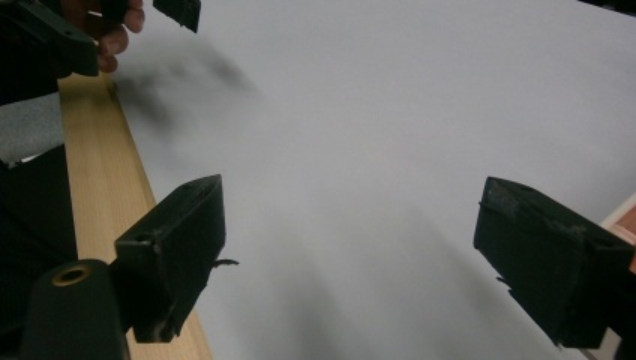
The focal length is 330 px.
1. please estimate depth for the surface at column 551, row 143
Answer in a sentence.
Its depth is about 228 millimetres.
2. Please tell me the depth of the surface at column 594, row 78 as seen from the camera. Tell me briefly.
Depth: 276 millimetres.
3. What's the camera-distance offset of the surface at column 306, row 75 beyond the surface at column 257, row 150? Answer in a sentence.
The gap is 63 millimetres.
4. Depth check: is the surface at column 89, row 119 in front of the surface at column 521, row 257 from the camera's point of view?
Nope.
